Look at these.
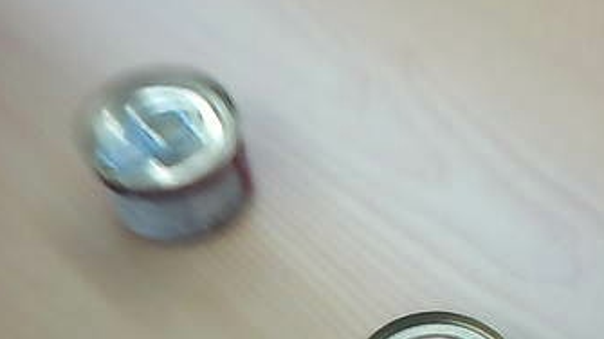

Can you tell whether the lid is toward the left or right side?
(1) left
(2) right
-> (1) left
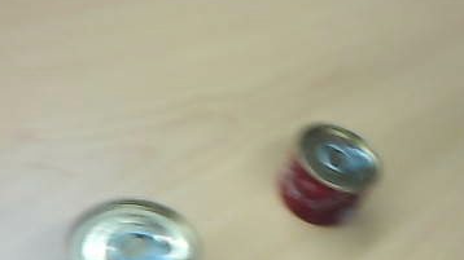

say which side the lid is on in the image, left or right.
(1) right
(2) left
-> (1) right
